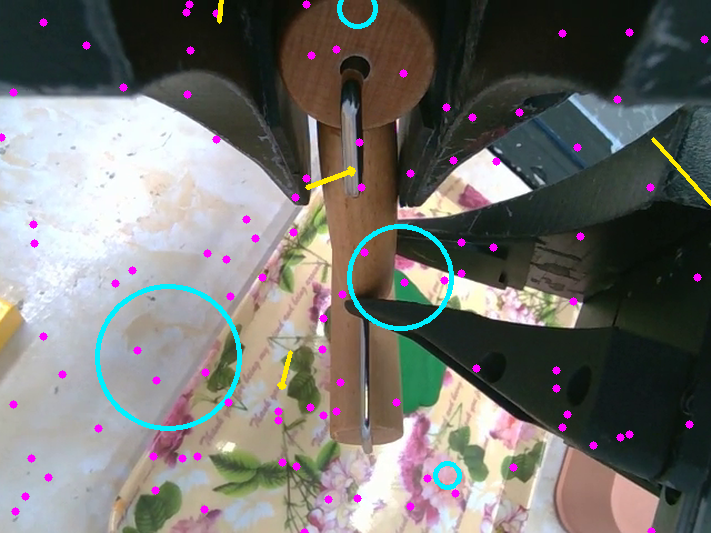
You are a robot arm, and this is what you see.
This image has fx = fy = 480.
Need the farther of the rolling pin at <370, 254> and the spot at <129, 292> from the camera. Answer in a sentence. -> It's the spot at <129, 292>.
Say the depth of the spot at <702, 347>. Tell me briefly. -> About 0.078 meters.
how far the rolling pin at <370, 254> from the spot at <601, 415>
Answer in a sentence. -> My estimate is 0.088 meters.
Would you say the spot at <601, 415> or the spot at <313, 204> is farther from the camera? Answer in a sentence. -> The spot at <313, 204> is the more distant one.
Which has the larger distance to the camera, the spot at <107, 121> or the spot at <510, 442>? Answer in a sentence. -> The spot at <510, 442> is deeper.
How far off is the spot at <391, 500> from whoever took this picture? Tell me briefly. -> 0.271 meters, roughly.
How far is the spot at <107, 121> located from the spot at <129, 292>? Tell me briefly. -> Roughly 0.102 meters in a straight line.
